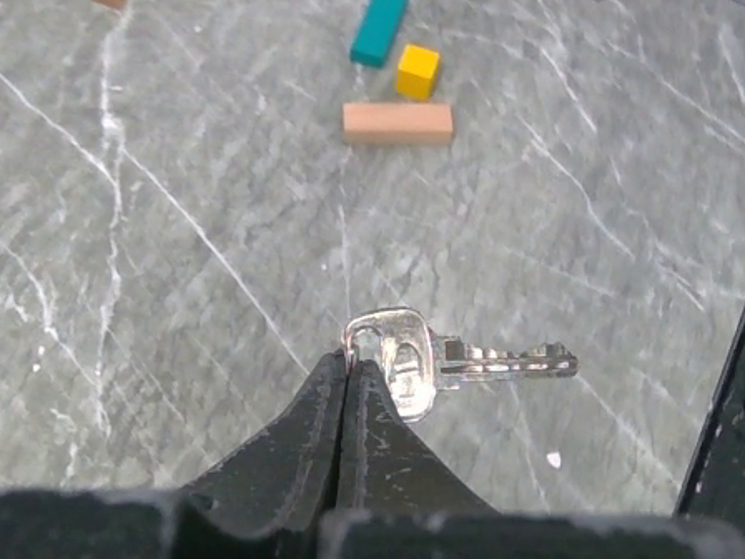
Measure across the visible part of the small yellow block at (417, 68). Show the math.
Actual size ≈ 3.7 cm
Opposite edges: (409, 98), (423, 46)
Size in pixels = √((423 − 409)² + (98 − 46)²) = 54 px
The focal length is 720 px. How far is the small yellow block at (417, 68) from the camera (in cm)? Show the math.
Distance from the camera = focal length × actual size / size in pixels = 720 × 3.7 / 54 = 49.3 cm
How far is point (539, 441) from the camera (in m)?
0.42
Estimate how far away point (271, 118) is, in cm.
50.4
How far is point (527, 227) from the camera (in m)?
0.48
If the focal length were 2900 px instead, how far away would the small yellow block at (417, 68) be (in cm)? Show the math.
Distance from the camera = focal length × actual size / size in pixels = 2900 × 3.7 / 54 = 198.7 cm
